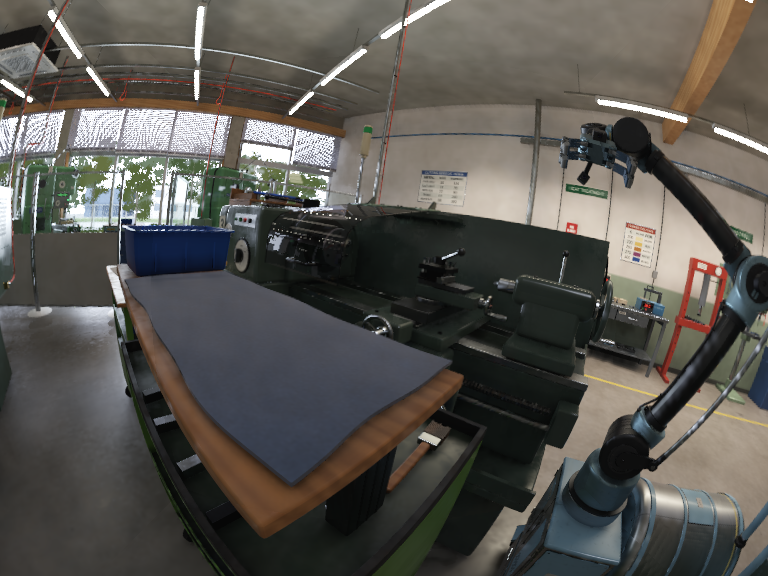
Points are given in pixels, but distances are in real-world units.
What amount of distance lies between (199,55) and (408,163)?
162.45 inches

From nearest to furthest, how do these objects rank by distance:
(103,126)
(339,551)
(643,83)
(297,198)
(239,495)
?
(239,495) → (339,551) → (297,198) → (643,83) → (103,126)

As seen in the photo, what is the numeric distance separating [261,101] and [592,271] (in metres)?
6.614

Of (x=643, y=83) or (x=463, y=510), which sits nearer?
(x=463, y=510)

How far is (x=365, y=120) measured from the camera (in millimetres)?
5900

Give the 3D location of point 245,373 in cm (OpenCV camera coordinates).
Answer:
(-12.7, 7.8, 24.4)

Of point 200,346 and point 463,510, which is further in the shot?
point 463,510

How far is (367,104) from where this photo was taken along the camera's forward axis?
5.271 metres

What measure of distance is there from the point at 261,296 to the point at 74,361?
2.533 meters

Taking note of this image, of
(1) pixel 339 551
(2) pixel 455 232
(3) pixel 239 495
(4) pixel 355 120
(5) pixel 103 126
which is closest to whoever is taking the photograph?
(3) pixel 239 495

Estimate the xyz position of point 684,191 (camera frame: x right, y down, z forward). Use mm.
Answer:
(647, -208, 378)

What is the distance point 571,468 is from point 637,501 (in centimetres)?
26.4

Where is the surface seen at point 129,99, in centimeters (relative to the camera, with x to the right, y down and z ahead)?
(-492.1, -364.5, 337.4)

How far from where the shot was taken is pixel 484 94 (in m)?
3.987

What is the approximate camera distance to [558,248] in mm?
1211

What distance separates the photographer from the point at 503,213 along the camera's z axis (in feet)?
14.589

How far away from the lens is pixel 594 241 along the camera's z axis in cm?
111.0

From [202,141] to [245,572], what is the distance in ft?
21.220

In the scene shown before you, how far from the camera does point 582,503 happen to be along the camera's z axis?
1.606 ft

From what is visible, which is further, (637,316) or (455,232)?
(637,316)

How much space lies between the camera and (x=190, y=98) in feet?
13.878

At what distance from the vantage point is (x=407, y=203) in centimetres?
548.8

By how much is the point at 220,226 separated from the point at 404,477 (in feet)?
5.245
